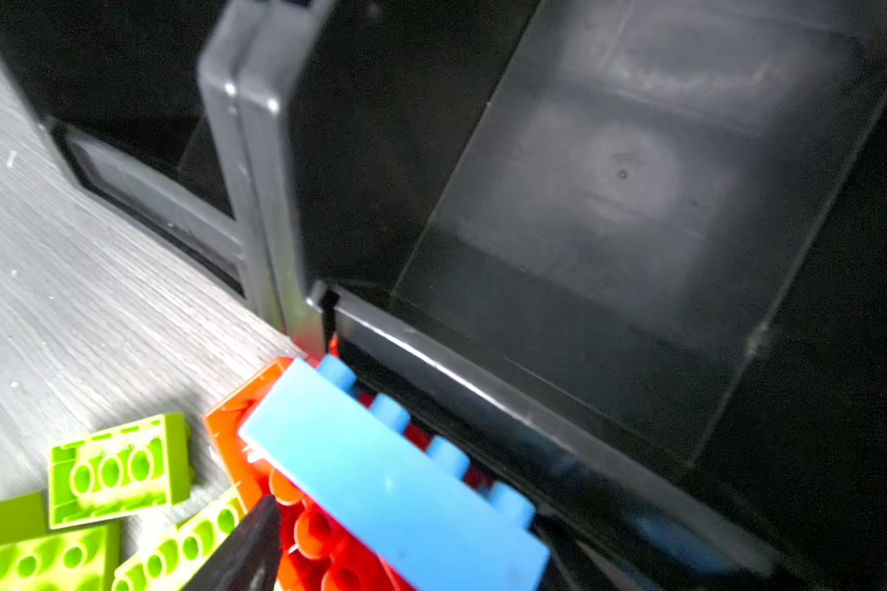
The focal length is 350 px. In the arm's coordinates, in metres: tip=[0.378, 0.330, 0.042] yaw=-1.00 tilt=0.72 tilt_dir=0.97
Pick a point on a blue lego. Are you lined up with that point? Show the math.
Blue lego: at (452, 539)
Going straight down, the gripper lands at: (415, 489)
Offset right in the picture ≈ 0.020 m
Offset up in the picture ≈ 0.005 m, ignoring height (the point only appears below the landing spot because of the viewpoint)
Picture right, in the arm's axes = (cos(yaw), sin(yaw)) = (cos(-1.00), sin(-1.00)) = (0.540, -0.841)
Picture up, in the arm's axes = (-sin(yaw), cos(yaw)) = (0.841, 0.540)
Move = offset right × picture right + offset up × picture up = 0.020 × (0.540, -0.841) + 0.005 × (0.841, 0.540) = (0.015, -0.014) m
Target = tip + move = (0.378, 0.330) + (0.015, -0.014) = (0.393, 0.316) m
Distance to move = √(0.015² + (-0.014)²) = 0.021 m
Lined up (within 0.02 m)? 0.021 ≥ 0.02, so no
